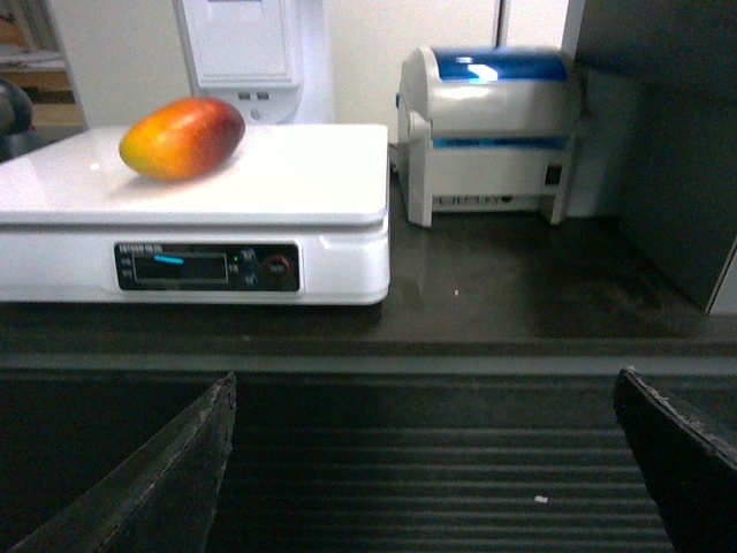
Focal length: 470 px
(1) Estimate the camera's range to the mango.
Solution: Around 34.8 centimeters.
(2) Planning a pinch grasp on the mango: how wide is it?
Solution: Around 5.8 centimeters.
